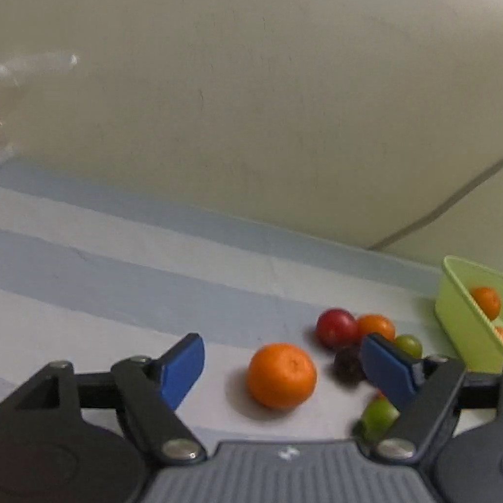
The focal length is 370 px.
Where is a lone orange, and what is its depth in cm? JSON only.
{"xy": [282, 376], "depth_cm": 18.7}
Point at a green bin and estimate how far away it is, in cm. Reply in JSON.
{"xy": [451, 306], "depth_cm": 33.1}
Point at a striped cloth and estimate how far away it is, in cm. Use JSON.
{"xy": [84, 272], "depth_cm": 22.6}
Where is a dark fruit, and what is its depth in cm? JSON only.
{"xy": [348, 365], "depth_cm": 23.2}
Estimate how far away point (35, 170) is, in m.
0.295
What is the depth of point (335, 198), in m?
0.403
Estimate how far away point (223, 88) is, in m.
0.310
